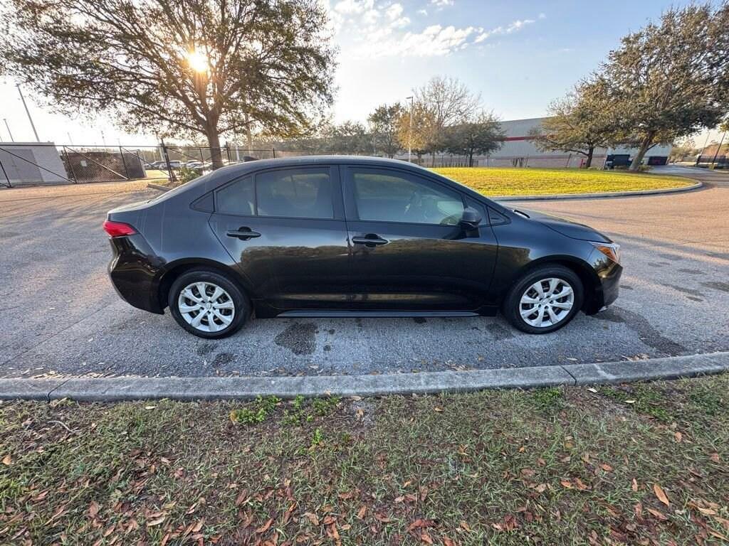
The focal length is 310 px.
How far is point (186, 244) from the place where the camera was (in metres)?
2.67

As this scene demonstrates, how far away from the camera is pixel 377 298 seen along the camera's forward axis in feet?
9.30

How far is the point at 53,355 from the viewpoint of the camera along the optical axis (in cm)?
260

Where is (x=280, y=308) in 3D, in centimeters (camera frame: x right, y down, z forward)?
(-79, 34, 287)

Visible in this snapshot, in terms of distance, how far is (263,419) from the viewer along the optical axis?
1.93 meters

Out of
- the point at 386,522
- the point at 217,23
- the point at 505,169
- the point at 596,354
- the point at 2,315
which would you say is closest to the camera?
the point at 386,522

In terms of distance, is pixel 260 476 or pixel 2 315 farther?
pixel 2 315

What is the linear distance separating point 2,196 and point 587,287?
19.4m

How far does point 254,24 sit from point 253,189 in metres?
14.8

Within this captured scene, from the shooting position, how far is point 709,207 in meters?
9.52

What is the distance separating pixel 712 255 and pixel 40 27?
68.7 ft

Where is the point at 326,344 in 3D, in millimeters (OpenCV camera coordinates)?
(-352, 662, 2834)

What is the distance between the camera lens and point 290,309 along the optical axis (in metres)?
2.89

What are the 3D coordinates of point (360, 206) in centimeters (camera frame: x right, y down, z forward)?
(-3, -59, 270)

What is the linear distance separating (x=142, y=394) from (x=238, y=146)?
2298cm

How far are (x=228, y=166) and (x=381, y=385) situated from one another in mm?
2487

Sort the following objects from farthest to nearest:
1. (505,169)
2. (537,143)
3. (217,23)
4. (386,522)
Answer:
(537,143)
(505,169)
(217,23)
(386,522)

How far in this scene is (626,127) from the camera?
25.2 meters

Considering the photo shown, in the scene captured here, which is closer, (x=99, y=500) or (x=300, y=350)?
(x=99, y=500)

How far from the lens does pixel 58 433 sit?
1836 mm

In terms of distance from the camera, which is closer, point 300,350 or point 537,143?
point 300,350

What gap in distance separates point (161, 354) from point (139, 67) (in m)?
16.2

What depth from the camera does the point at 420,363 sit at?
8.39ft
